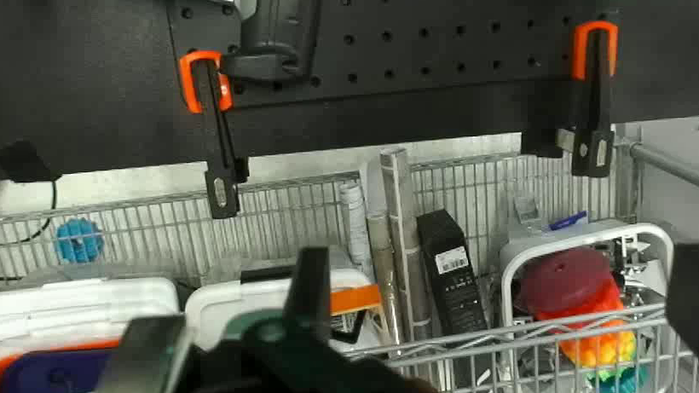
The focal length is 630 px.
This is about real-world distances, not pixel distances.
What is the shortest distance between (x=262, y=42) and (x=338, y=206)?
0.812 metres

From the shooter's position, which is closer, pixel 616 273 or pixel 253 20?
pixel 253 20

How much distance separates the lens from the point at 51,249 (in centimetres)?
123.9

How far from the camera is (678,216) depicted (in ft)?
3.411

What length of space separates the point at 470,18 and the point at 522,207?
77.3 cm

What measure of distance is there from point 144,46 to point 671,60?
0.381 meters

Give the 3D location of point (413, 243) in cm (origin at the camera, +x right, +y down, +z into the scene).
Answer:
(11.6, 8.4, 110.9)

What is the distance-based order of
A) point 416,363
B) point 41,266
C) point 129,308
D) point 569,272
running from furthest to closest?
point 41,266, point 569,272, point 129,308, point 416,363

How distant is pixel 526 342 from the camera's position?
0.556 metres

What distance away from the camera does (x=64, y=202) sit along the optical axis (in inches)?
48.31

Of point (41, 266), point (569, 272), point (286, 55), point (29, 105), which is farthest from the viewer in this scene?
point (41, 266)

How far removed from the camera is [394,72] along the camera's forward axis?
0.434 meters

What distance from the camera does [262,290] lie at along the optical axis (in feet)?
3.184

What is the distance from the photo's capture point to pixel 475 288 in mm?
1074

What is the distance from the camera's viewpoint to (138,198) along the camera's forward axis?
1.225 metres

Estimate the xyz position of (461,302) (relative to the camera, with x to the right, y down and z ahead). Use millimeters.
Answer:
(196, 184, 1077)

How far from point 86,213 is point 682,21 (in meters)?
1.056

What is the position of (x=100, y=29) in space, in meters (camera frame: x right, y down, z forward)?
(-0.161, -0.109, 0.419)

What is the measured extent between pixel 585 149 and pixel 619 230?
67.8cm

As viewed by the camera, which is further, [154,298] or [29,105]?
[154,298]

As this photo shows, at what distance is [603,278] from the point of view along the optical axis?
102.9 centimetres

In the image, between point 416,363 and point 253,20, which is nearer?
point 253,20

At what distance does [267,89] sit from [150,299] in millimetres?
632
